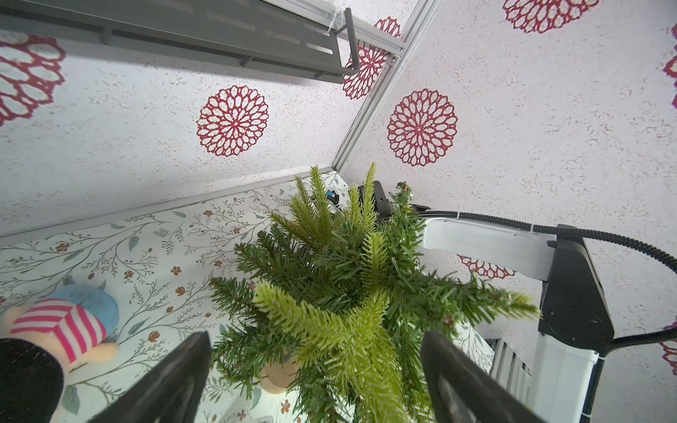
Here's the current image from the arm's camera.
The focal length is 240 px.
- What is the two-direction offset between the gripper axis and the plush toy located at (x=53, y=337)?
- 31.4 cm left, then 16.1 cm down.
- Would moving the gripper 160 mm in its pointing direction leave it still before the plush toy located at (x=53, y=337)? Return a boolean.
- False
